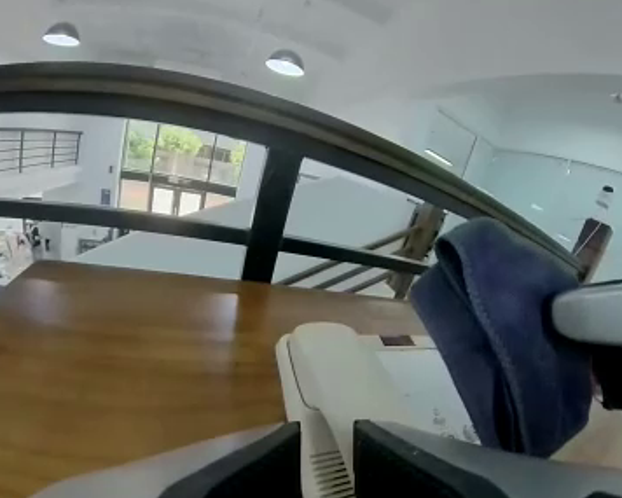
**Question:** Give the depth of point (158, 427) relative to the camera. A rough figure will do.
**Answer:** 16 centimeters.

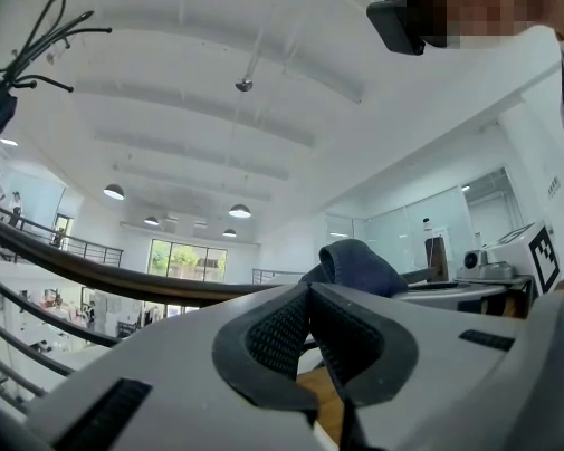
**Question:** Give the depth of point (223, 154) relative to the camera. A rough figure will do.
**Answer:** 458 centimeters.

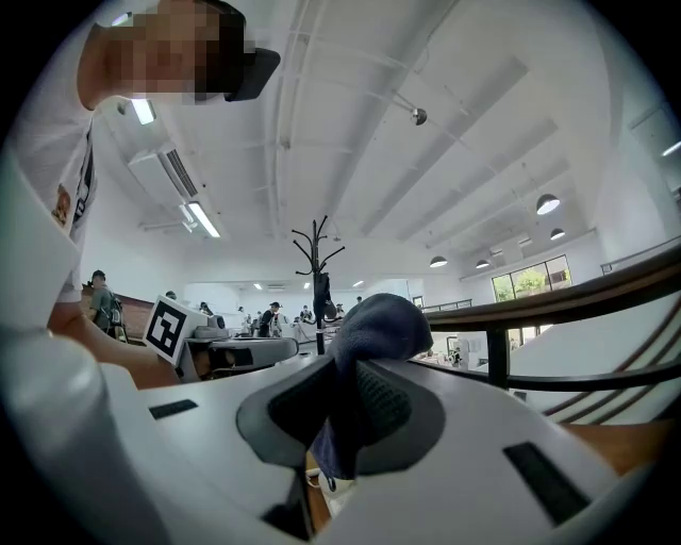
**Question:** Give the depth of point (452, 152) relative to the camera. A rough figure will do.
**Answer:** 263 centimeters.

